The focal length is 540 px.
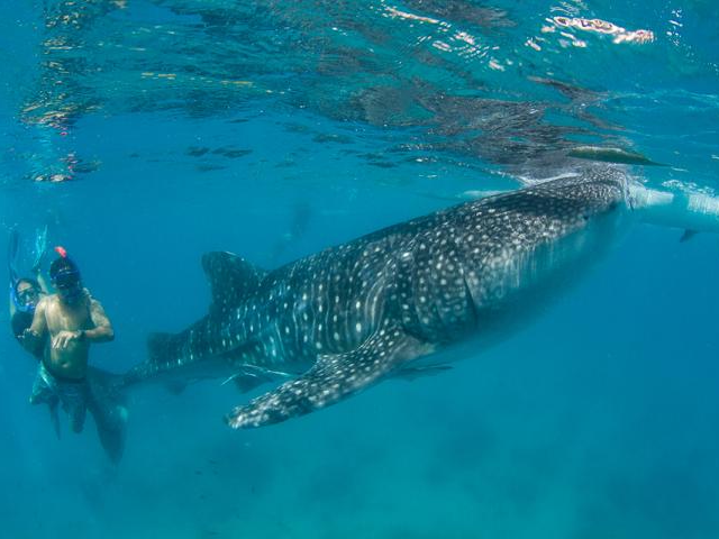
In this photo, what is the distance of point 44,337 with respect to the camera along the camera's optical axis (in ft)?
29.8

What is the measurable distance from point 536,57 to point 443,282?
5.08 meters

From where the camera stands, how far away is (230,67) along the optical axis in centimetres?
1015

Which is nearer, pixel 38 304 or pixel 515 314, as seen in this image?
pixel 515 314

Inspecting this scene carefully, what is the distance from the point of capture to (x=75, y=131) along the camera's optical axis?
50.7 feet

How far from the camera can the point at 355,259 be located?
21.2 feet

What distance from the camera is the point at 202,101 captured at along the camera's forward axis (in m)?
12.7

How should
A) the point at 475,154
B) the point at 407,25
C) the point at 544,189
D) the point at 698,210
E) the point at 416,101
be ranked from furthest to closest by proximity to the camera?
the point at 698,210
the point at 475,154
the point at 416,101
the point at 407,25
the point at 544,189

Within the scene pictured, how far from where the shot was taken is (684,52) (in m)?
7.79

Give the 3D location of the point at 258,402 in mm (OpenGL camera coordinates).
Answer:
(-877, -1162, -4704)

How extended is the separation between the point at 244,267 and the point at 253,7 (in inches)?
142

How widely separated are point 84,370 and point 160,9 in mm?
5884

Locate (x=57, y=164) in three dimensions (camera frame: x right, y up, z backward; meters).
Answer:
(-11.71, 4.07, -20.75)

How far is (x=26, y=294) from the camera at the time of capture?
1096 cm

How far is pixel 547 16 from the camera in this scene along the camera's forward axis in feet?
23.1

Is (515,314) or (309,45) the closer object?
(515,314)

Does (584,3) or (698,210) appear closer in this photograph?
(584,3)

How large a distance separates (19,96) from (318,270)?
9.30 m

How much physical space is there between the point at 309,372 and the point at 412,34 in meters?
5.46

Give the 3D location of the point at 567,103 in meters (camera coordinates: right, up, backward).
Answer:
(4.06, 3.23, -10.65)

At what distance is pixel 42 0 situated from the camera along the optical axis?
719cm

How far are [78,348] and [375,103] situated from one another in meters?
7.75

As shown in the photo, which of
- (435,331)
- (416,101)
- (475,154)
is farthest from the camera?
(475,154)
